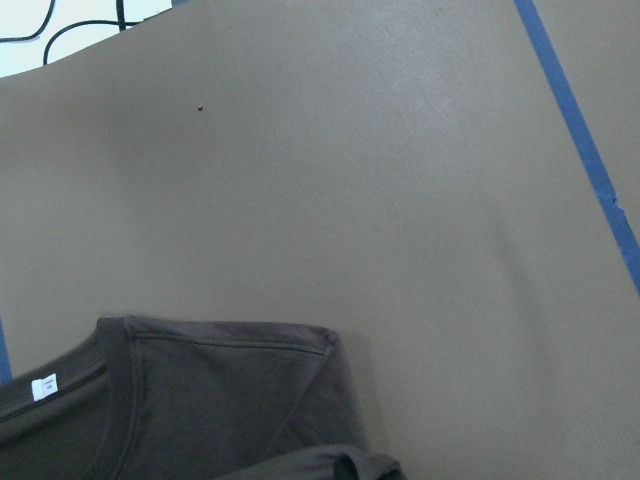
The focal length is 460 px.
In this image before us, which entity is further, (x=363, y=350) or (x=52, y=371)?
(x=52, y=371)

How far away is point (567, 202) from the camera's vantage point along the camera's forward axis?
0.268 m

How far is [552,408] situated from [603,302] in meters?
0.065

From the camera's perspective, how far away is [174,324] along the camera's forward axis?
11.79 inches

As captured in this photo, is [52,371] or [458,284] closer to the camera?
[458,284]

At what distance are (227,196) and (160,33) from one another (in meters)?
0.134

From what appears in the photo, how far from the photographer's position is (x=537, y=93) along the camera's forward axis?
11.00 inches

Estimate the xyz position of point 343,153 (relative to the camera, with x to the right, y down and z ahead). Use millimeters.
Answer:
(14, -55, 297)

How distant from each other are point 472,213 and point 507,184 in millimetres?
27

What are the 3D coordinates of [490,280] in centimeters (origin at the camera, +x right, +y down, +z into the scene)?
(9.9, 2.4, 27.0)

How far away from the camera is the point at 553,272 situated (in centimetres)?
26.4

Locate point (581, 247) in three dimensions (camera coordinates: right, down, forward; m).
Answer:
(0.148, 0.005, 0.263)

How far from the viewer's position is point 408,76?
11.66 inches

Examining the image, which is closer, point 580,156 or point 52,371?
point 580,156

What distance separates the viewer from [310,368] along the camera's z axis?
27.7 cm

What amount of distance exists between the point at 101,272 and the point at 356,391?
0.619ft

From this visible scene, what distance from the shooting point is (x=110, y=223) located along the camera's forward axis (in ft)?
1.051

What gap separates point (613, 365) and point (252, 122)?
260 mm

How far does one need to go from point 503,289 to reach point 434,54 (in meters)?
0.153

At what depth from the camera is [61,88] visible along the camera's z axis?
342 millimetres

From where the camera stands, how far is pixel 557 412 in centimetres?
25.4
